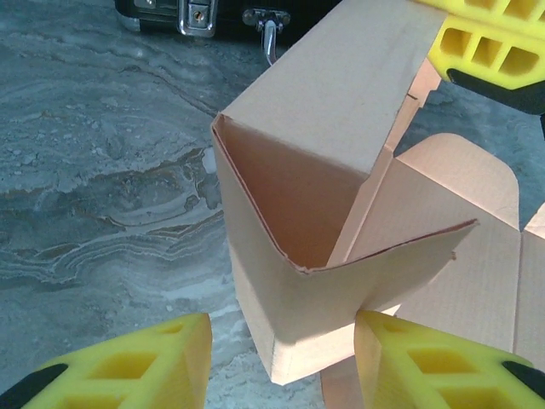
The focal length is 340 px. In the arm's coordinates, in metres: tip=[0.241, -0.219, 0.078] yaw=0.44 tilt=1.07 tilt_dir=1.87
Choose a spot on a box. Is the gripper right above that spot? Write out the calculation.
Box: at (306, 170)
Spot straight below the gripper: (281, 330)
Gap right in the image ≈ -0.004 m
Gap up in the image ≈ 0.026 m
Image right, in the arm's axes = (cos(yaw), sin(yaw)) = (cos(0.44), sin(0.44)) = (0.905, 0.426)
Image up, in the arm's axes = (-sin(yaw), cos(yaw)) = (-0.426, 0.905)
Move = gap right × image right + gap up × image up = -0.004 × (0.905, 0.426) + 0.026 × (-0.426, 0.905) = (-0.015, 0.022) m
New position = tip + move = (0.241, -0.219) + (-0.015, 0.022) = (0.226, -0.197) m
Length of the move = √((-0.015)² + 0.022²) = 0.027 m
Lined up (within 0.02 m)? 0.027 ≥ 0.02, so no
